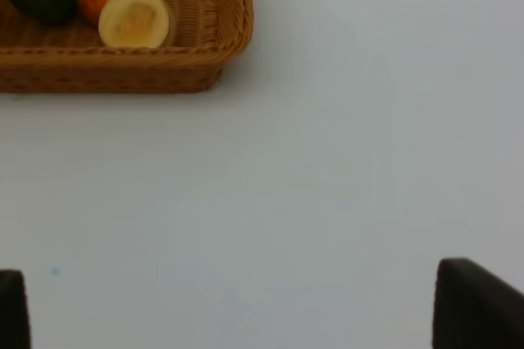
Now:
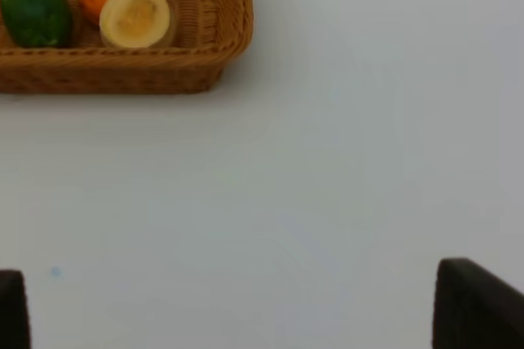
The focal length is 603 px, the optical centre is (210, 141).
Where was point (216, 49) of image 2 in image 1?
[216, 48]
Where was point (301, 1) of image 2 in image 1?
[302, 0]
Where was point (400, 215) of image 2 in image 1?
[400, 214]
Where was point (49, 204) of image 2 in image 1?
[49, 203]
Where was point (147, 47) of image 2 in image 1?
[146, 47]
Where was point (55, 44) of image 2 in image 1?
[56, 44]
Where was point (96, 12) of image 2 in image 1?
[97, 13]
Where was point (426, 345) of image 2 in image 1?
[426, 345]
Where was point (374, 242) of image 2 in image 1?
[375, 241]
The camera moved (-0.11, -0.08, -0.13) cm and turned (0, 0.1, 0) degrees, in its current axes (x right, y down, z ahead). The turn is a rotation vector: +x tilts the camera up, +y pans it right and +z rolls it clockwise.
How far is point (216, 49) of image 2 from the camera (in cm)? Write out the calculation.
Match in image 1: (216, 48)
Lens distortion: small
Corrected for the turn = (216, 48) rotated by (0, -0.1, 0) degrees = (215, 48)
Shift in x = 215 - 216 = -1 px, too small to triangulate
Depth by eye ≈ 47.9 cm
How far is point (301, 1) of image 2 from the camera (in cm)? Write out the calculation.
Match in image 1: (302, 0)
Lens distortion: small
Corrected for the turn = (302, 0) rotated by (0, -0.1, 0) degrees = (301, 0)
Shift in y = 0 - 1 = -1 px, too small to triangulate
Depth by eye ≈ 62.4 cm
